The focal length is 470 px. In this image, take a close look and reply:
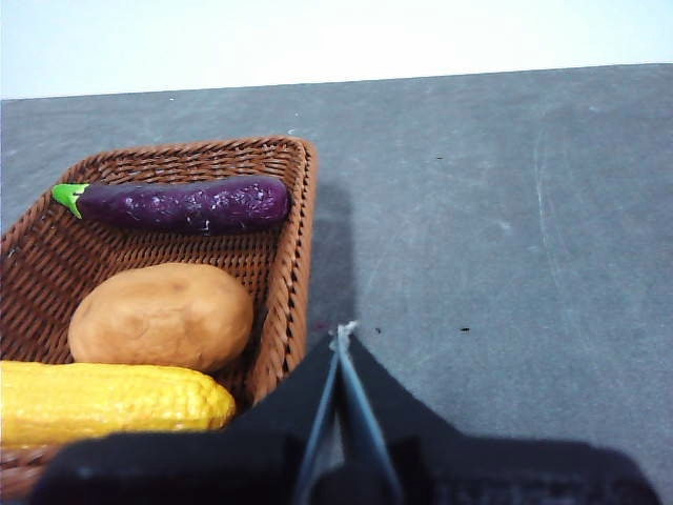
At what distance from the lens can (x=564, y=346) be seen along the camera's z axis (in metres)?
0.272

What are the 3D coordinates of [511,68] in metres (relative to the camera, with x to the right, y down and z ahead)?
(0.232, -0.254, 0.664)

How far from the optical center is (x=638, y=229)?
353mm

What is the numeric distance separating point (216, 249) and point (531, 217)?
0.808 ft

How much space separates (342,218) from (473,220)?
107mm

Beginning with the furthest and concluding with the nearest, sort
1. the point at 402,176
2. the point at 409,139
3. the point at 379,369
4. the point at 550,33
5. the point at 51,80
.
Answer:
the point at 51,80 → the point at 550,33 → the point at 409,139 → the point at 402,176 → the point at 379,369

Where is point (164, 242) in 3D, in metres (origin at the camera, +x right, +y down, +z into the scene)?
(-0.136, -0.006, 0.360)

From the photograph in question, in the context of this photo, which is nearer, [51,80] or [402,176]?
[402,176]

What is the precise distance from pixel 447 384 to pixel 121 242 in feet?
0.844

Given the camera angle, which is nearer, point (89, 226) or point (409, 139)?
point (89, 226)

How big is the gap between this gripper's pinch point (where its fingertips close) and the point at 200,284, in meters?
0.124

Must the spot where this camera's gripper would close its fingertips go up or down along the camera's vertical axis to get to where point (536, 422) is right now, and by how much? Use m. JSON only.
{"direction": "down", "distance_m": 0.059}

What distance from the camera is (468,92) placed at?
62.4 centimetres

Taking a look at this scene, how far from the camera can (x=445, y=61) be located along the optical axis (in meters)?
0.666

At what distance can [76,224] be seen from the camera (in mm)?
333

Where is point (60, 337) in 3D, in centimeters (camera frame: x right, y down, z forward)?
(-17.3, 5.3, 29.0)

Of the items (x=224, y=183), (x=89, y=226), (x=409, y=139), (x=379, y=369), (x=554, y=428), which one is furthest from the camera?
(x=409, y=139)

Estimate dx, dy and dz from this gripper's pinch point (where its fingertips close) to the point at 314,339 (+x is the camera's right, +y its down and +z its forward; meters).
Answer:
(-0.018, 0.028, 0.157)

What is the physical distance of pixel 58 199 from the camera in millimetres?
326

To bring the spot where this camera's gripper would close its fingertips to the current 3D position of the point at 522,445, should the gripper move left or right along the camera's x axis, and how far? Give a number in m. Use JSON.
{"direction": "right", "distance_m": 0.022}

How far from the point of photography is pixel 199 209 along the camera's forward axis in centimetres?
29.9

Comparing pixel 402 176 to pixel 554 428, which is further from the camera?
pixel 402 176

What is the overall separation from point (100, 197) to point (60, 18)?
0.517 metres

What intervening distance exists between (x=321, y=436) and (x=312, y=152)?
0.940ft

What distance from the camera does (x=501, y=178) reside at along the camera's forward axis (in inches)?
17.01

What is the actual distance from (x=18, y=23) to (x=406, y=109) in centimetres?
57.1

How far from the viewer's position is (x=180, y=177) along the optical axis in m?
0.383
